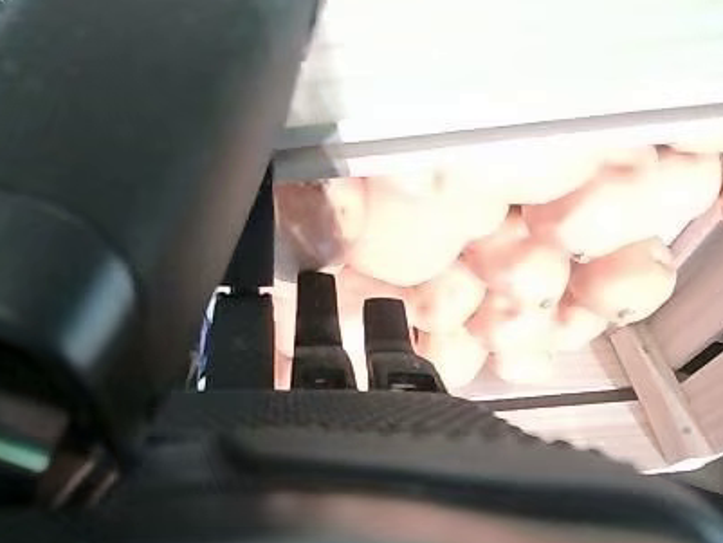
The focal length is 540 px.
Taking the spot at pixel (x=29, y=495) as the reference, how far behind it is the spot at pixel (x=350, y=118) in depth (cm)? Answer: 9.8
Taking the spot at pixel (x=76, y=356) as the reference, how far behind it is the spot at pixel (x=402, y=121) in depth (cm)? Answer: 10.0
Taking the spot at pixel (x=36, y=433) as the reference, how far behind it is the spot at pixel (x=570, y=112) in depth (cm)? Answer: 10.5
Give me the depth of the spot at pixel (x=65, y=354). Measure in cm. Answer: 4.6
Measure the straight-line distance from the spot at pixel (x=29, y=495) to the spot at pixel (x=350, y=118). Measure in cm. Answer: 11.9
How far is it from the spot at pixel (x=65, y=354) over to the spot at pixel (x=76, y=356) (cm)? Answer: 0.1
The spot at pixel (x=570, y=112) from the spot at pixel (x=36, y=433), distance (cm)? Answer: 14.7
